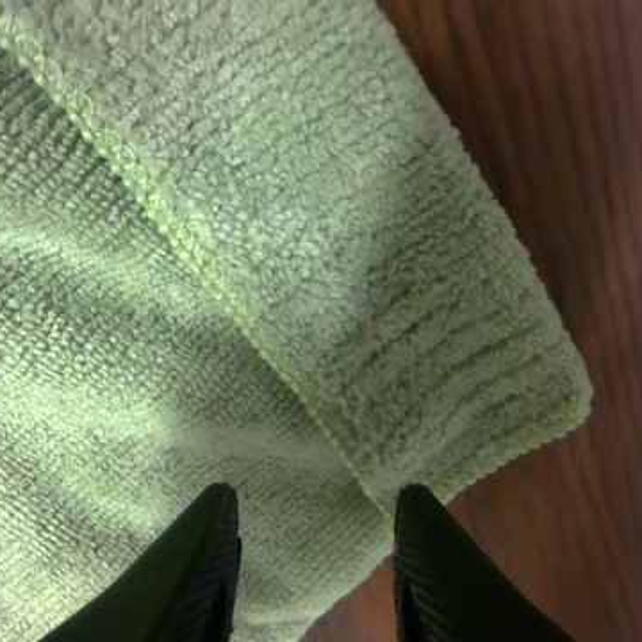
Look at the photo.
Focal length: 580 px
**Question:** Would the fingertips overshoot the level of the green cloth at [143, 277] were the gripper moved 0.03 m forward along its axis? Answer yes or no.
**Answer:** yes

**Question:** So in this frame, is the gripper off to the left or the right of the green cloth at [143, 277]?
**Answer:** right

